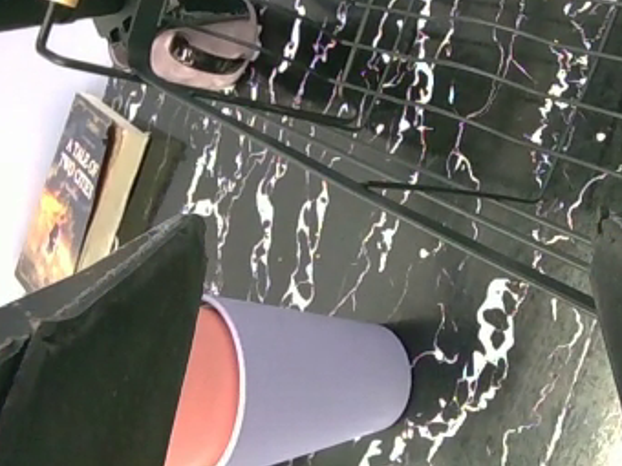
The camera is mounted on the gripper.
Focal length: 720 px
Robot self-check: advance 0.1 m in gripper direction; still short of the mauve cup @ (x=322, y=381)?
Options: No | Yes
No
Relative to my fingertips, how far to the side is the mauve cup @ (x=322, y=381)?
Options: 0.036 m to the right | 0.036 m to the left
0.036 m to the left
